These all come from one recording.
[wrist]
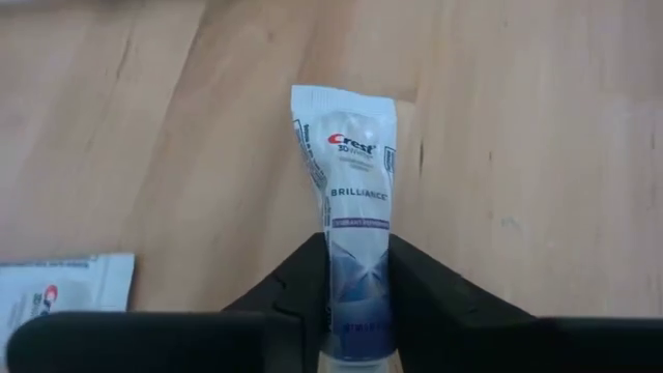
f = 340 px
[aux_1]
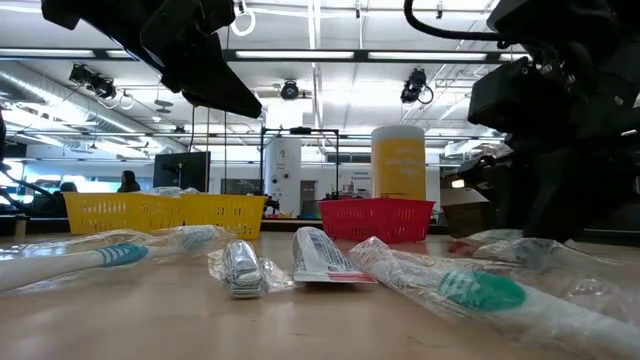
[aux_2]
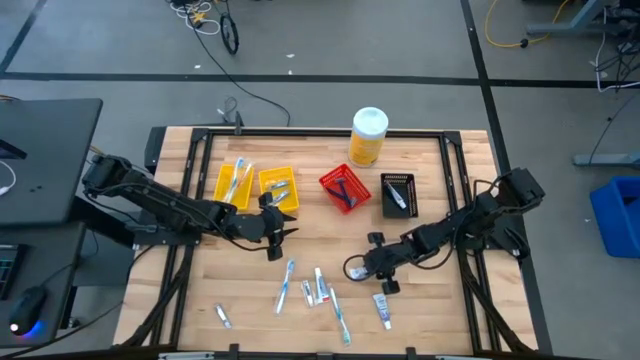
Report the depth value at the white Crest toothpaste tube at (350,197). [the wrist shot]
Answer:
About 95 millimeters
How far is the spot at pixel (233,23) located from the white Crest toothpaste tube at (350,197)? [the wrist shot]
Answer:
About 93 millimeters
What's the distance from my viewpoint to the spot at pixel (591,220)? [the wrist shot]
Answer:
About 112 millimeters
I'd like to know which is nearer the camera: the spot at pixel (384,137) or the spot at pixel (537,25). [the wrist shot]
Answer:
The spot at pixel (384,137)
